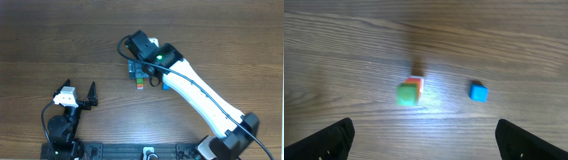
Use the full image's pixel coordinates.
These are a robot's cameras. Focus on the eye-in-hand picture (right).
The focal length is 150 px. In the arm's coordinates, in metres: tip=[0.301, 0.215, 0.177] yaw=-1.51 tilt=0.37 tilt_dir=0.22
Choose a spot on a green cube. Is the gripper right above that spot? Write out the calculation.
Green cube: at (407, 94)
Spot straight below the gripper: (432, 84)
Gap right in the image ≈ -0.031 m
Gap up in the image ≈ 0.002 m
Image right, in the arm's axes = (cos(yaw), sin(yaw)) = (cos(-1.51), sin(-1.51)) = (0.061, -0.998)
Image up, in the arm's axes = (-sin(yaw), cos(yaw)) = (0.998, 0.061)
Move = gap right × image right + gap up × image up = -0.031 × (0.061, -0.998) + 0.002 × (0.998, 0.061) = (0.000, 0.031) m
New position = tip + move = (0.301, 0.215) + (0.000, 0.031) = (0.301, 0.246) m
Length of the move = √(0.000² + 0.031²) = 0.031 m
Lined up (within 0.02 m)? 0.031 ≥ 0.02, so no
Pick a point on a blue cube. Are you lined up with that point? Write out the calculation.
Blue cube: at (478, 92)
Spot straight below the gripper: (432, 84)
Gap right in the image ≈ 0.083 m
Gap up in the image ≈ -0.008 m
Image right, in the arm's axes = (cos(yaw), sin(yaw)) = (cos(-1.51), sin(-1.51)) = (0.061, -0.998)
Image up, in the arm's axes = (-sin(yaw), cos(yaw)) = (0.998, 0.061)
Move = gap right × image right + gap up × image up = 0.083 × (0.061, -0.998) + (-0.008) × (0.998, 0.061) = (-0.003, -0.083) m
New position = tip + move = (0.301, 0.215) + (-0.003, -0.083) = (0.298, 0.132) m
Length of the move = √((-0.003)² + (-0.083)²) = 0.083 m
Lined up (within 0.02 m)? 0.083 ≥ 0.02, so no
